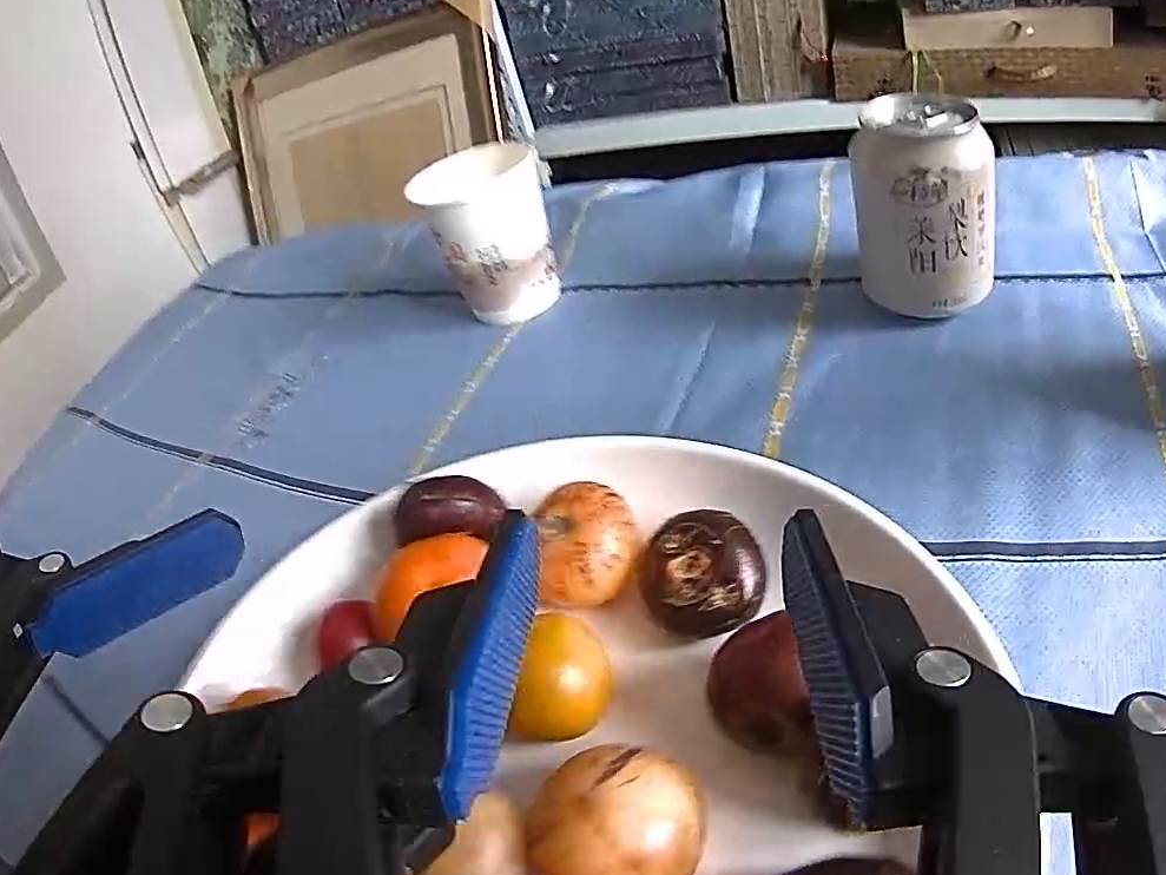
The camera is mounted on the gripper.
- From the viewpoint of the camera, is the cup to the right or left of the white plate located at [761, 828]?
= left
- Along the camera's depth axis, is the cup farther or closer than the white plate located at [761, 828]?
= farther
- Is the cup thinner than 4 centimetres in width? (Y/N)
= N.
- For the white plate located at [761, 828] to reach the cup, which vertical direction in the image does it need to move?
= up
